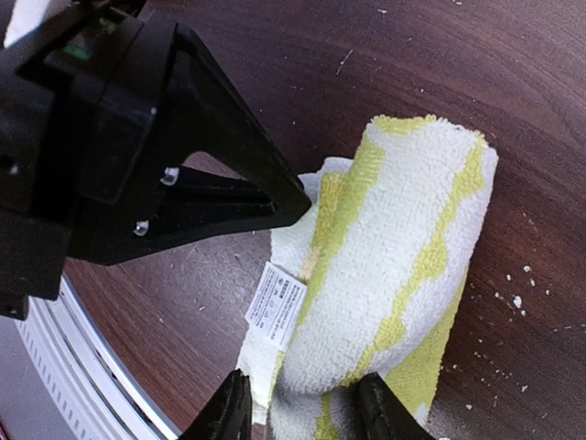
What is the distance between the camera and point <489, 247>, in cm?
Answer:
Roughly 12.1 centimetres.
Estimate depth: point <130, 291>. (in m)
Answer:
Approximately 0.184 metres.
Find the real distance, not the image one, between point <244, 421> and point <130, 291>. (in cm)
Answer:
It comes to 13.7 centimetres.
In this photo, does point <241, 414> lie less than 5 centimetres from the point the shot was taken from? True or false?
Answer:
False
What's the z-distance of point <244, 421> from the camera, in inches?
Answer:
Estimated at 3.4 inches.
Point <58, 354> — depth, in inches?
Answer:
8.0 inches.
